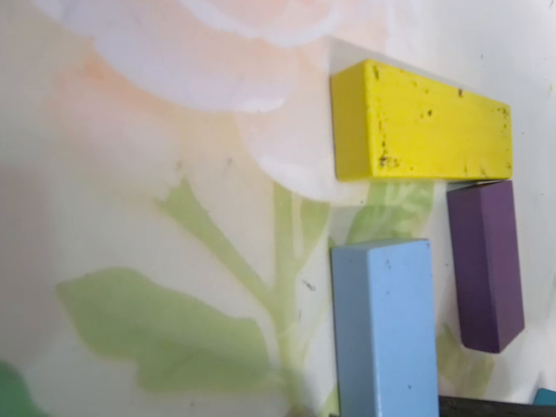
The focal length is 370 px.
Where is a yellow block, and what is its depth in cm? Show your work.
Position in the image: (417, 128)
Edges: (421, 77), (422, 178)
Size in pixels = sqrt((422 - 421)**2 + (178 - 77)**2) = 101 px
Physical size ~ 2.9 cm
Depth = focal length * physical size / size in pixels = 370 * 2.9 / 101 = 10.6 cm
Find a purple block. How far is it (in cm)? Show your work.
Position in the image: (482, 224)
Edges: (479, 184), (494, 352)
Size in pixels = sqrt((494 - 479)**2 + (352 - 184)**2) = 169 px
Physical size ~ 6.1 cm
Depth = focal length * physical size / size in pixels = 370 * 6.1 / 169 = 13.4 cm
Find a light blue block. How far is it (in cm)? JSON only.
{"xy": [380, 272], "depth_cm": 9.8}
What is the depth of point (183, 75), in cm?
7.7
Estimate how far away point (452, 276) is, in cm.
14.9
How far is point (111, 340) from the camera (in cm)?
6.8
